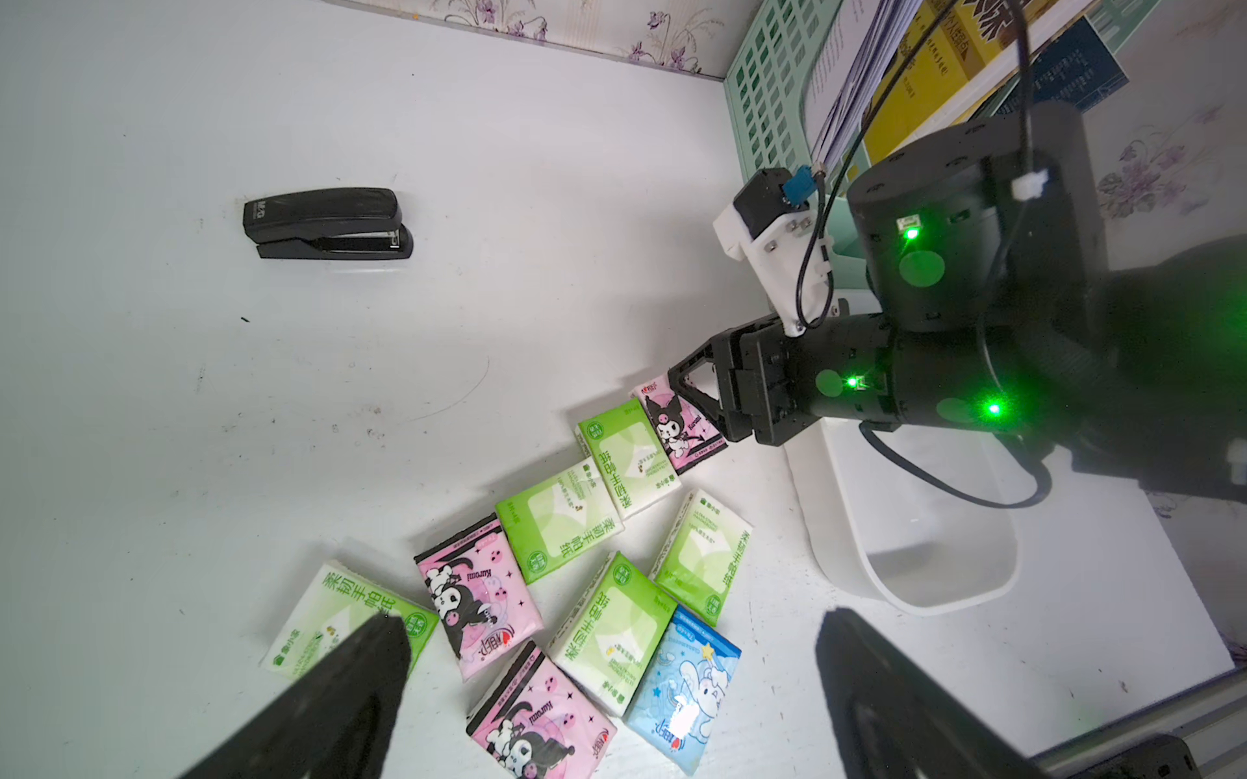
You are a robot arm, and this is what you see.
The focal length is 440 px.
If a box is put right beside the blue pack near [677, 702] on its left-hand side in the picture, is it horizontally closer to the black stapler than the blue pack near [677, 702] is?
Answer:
yes
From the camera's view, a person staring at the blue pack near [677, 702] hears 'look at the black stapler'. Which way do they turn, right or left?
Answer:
left
